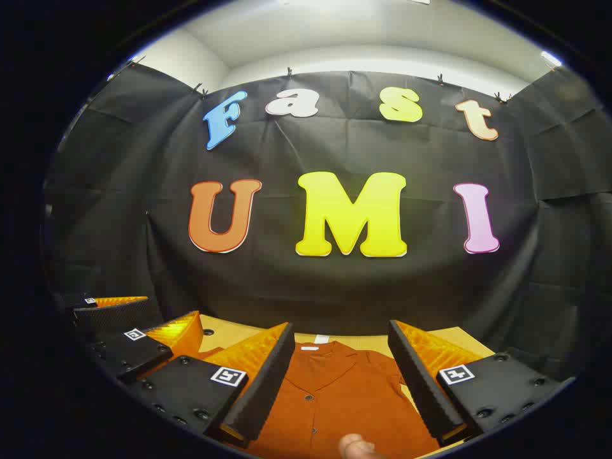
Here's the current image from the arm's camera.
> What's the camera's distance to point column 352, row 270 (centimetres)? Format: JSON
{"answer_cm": 61.1}
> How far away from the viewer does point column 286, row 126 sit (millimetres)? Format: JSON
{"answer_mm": 698}
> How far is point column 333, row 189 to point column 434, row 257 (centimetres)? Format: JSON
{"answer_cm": 41.9}
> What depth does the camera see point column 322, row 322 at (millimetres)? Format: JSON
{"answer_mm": 671}
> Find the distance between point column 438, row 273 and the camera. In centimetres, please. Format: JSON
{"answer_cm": 56.5}
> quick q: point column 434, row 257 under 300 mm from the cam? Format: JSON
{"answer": false}
